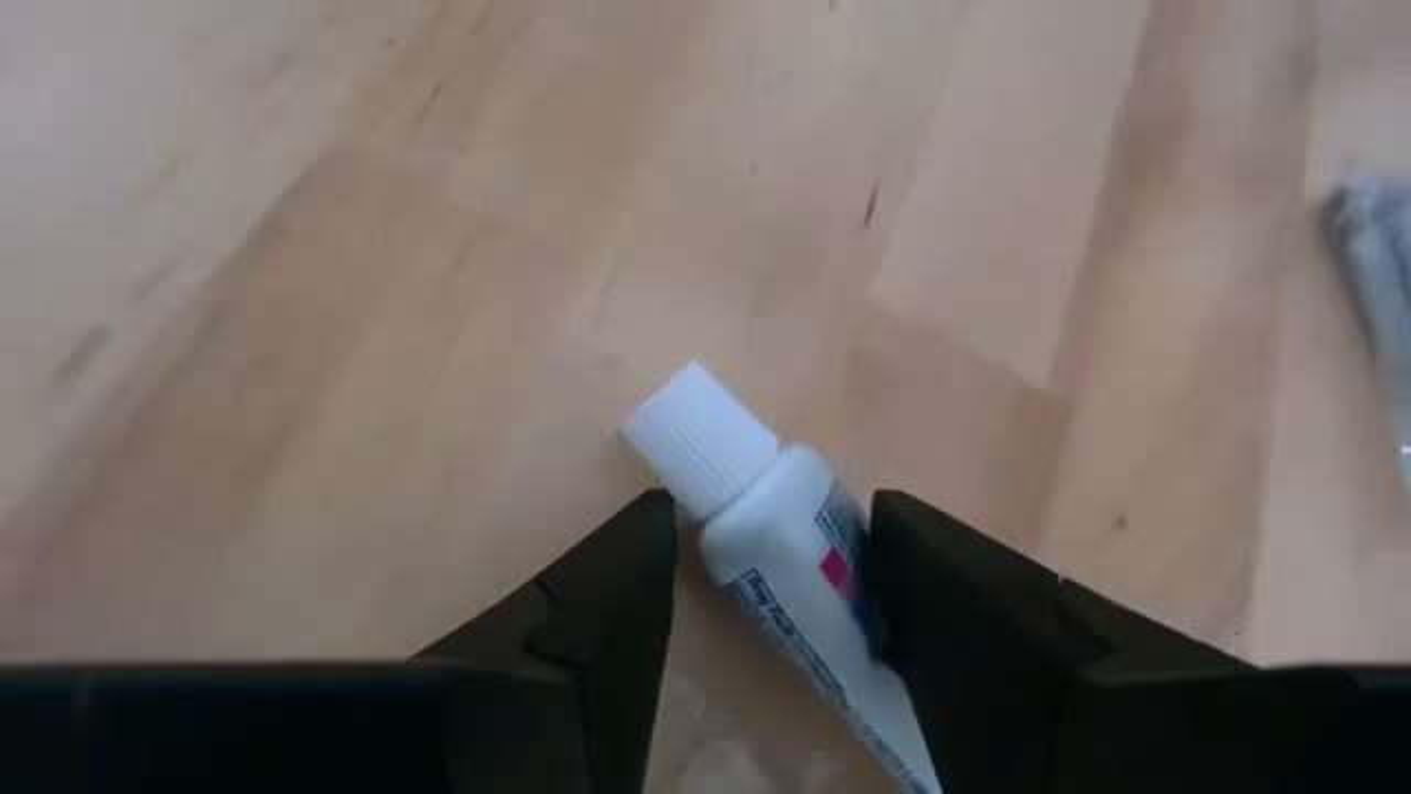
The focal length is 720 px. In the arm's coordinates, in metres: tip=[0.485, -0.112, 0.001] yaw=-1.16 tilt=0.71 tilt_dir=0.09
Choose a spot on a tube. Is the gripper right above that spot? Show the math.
Tube: pixel (779, 554)
Spot straight below the gripper: (777, 528)
Error right in the picture ~ -0.006 m
Error up in the picture ~ -0.006 m
Picture right, in the arm's axes = (cos(yaw), sin(yaw)) = (cos(-1.16), sin(-1.16)) = (0.399, -0.917)
Picture up, in the arm's axes = (-sin(yaw), cos(yaw)) = (0.917, 0.399)
Move = error right * picture right + error up * picture up = -0.006 * (0.399, -0.917) + (-0.006) * (0.917, 0.399) = (-0.008, 0.003) m
New position = tip + move = (0.485, -0.112) + (-0.008, 0.003) = (0.477, -0.109) m
Length of the move = sqrt((-0.008)**2 + 0.003**2) = 0.009 m
Lined up (within 0.02 m)? 0.009 < 0.02, so yes
